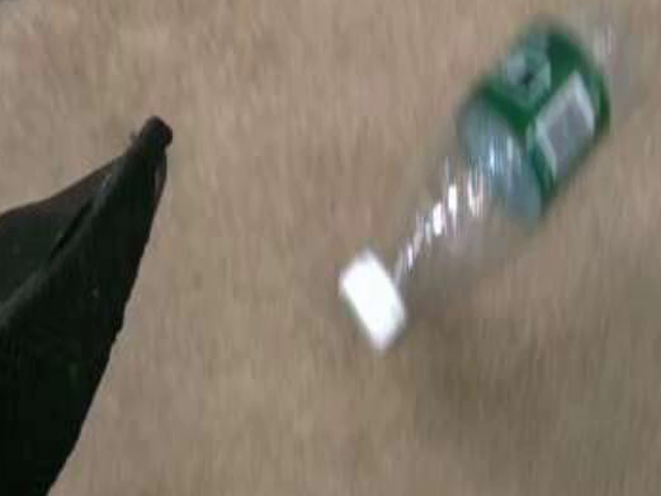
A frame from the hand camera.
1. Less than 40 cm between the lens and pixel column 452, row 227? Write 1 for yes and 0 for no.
1
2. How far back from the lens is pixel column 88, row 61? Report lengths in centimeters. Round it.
around 38 cm
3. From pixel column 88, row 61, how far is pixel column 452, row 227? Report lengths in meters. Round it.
around 0.24 m
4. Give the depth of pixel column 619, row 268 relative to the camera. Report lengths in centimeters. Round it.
around 28 cm
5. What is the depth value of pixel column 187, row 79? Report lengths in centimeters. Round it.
around 37 cm
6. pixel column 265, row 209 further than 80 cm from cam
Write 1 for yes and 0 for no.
0
